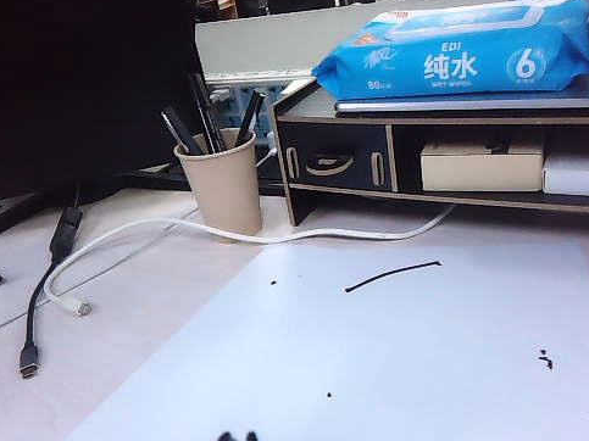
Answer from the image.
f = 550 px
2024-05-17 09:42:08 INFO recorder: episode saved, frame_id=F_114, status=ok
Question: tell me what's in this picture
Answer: a desk with a big white sheet that has some black marks on it, a paper cup of pens, a couple of cables, and a low dark shelf with a blue pack of wipes on top.

Question: How far does the camera sit from point column 527, row 23? No need to be exact. Reply in plain English.
Answer: From the lens, point column 527, row 23 is about 40 cm away.

Question: How far is the white paper sheet seen at column 410, row 385 from where the picture was taken? No need to be exact. Reply in plain English.
Answer: The range from the camera to the white paper sheet seen at column 410, row 385 is 33 cm.

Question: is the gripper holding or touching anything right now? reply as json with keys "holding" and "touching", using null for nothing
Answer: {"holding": null, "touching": null}

Question: How far off is point column 23, row 11 from whoever took this picture? No need to be exact. Reply in plain English.
Answer: Measured from the camera, point column 23, row 11 is 52 cm away.

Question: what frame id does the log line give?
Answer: it's F_114

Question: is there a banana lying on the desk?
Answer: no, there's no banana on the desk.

